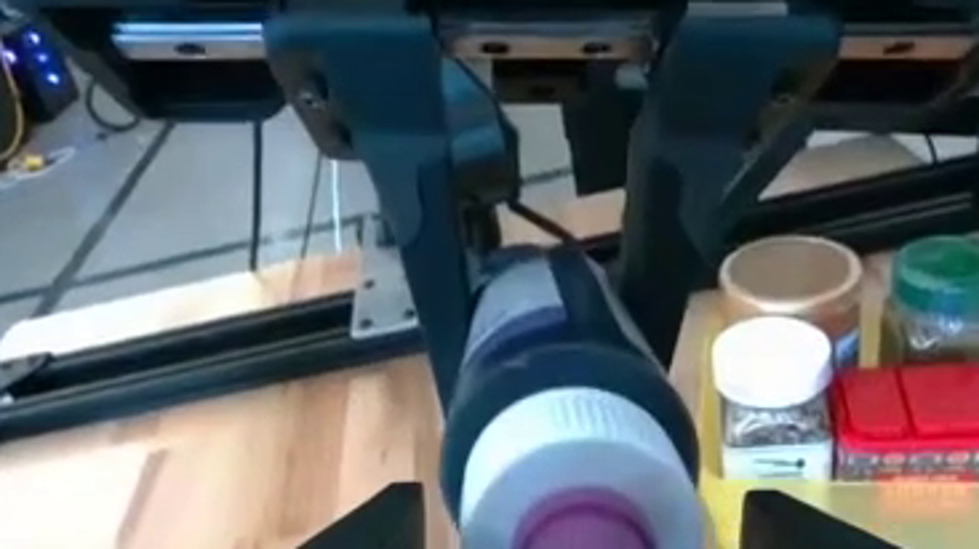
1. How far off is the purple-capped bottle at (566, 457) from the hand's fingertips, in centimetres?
1.9
